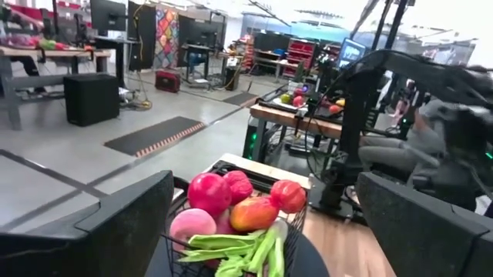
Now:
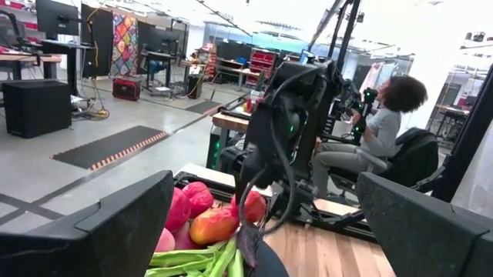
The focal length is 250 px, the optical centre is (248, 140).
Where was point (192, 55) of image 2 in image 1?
[229, 47]
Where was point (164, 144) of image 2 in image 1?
[202, 134]
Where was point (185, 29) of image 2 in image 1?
[223, 21]
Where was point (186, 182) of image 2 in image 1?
[225, 171]
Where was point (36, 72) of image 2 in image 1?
[90, 66]
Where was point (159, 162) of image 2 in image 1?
[198, 152]
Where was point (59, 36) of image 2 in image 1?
[109, 32]
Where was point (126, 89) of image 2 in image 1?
[167, 81]
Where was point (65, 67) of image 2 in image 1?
[114, 61]
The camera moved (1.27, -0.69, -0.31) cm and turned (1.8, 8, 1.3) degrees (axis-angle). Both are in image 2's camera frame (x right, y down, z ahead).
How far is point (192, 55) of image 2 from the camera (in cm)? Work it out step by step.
In image 1: (229, 47)
Lens distortion: small
Corrected for the turn = (229, 47) rotated by (-1.8, -8, -1.3) degrees = (192, 55)
Disparity in x = 192 - 192 = 0 px, too small to triangulate
Depth ≈ 551.5 cm
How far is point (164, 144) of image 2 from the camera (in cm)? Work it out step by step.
In image 1: (202, 134)
Lens distortion: small
Corrected for the turn = (202, 134) rotated by (-1.8, -8, -1.3) degrees = (165, 143)
Disparity in x = 165 - 164 = 1 px, too small to triangulate
Depth ≈ 328.0 cm
